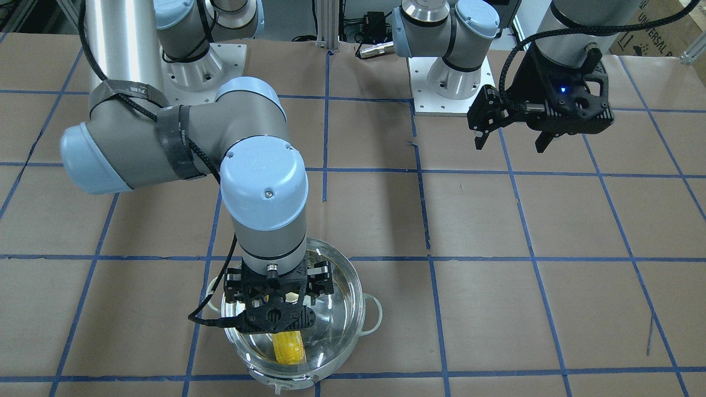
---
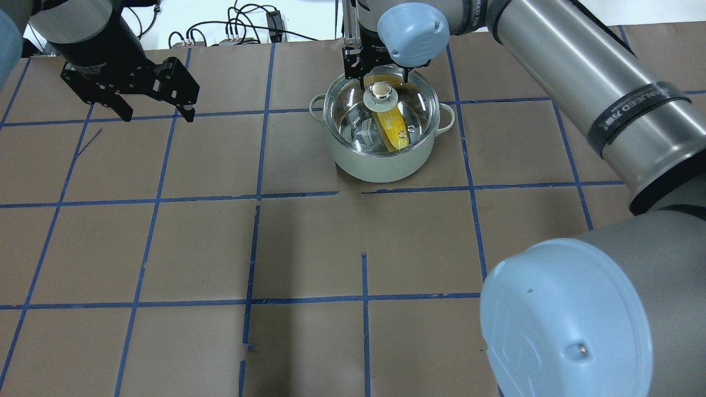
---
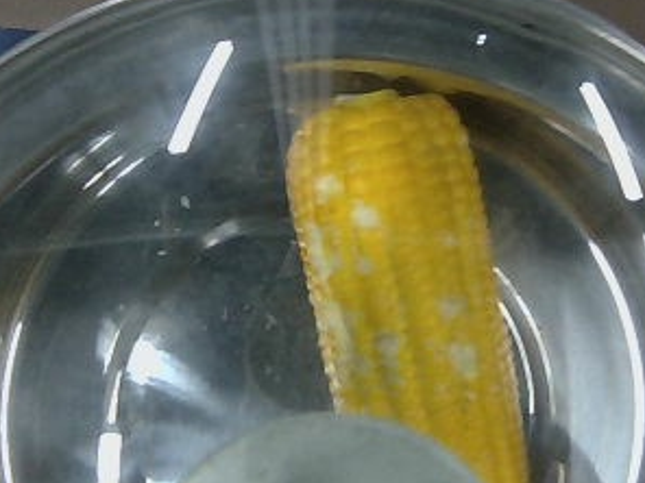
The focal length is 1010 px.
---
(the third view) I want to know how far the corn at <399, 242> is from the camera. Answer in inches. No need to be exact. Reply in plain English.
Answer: The range from the camera to the corn at <399, 242> is 10 inches.
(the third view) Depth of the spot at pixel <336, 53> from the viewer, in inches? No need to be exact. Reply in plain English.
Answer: The spot at pixel <336, 53> appears at a camera distance of 9 inches.
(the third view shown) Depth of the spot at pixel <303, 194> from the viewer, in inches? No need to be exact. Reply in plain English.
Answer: The depth of the spot at pixel <303, 194> is 10 inches.
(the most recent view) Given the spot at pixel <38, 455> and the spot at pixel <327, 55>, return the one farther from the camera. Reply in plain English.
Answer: Between the spot at pixel <38, 455> and the spot at pixel <327, 55>, the one lying at greater depth is the spot at pixel <38, 455>.
